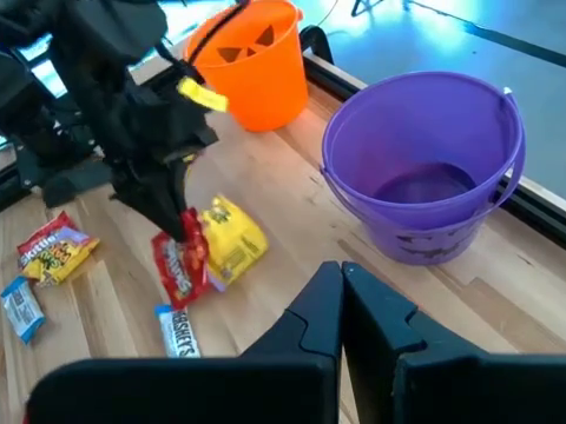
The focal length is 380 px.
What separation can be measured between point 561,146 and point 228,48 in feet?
4.42

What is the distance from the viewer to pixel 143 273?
1.448ft

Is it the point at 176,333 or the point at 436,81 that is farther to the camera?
the point at 176,333

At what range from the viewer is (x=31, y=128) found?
55.4 centimetres

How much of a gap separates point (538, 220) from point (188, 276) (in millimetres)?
330

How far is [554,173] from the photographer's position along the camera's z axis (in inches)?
50.11

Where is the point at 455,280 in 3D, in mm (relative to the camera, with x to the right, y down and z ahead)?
(152, 61, 325)

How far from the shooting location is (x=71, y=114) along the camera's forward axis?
622 millimetres

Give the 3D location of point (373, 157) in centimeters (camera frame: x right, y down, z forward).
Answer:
(8.3, -5.0, 34.7)

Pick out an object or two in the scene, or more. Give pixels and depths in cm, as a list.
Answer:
- purple cup [430, 166]: 37.2 cm

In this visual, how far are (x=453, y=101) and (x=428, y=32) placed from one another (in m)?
2.00

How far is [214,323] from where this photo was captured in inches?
14.83

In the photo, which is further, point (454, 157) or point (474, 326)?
point (454, 157)

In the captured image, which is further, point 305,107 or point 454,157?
point 305,107

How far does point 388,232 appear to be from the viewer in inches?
11.26

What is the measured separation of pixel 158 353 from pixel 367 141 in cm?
28.1

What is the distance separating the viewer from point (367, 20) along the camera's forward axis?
2240 millimetres

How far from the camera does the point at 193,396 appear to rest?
3.5 centimetres
